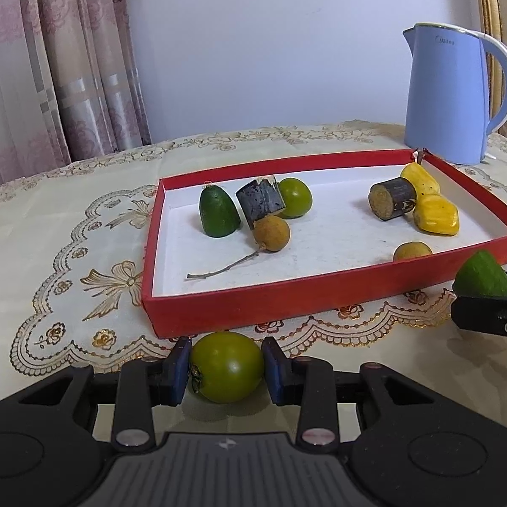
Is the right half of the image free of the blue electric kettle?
no
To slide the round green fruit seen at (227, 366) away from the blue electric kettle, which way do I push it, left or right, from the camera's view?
left
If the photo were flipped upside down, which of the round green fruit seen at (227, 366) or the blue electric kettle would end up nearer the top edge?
the round green fruit
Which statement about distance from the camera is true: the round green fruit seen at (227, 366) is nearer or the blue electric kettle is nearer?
the round green fruit is nearer
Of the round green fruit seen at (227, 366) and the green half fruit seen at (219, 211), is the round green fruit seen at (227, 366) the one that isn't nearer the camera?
no
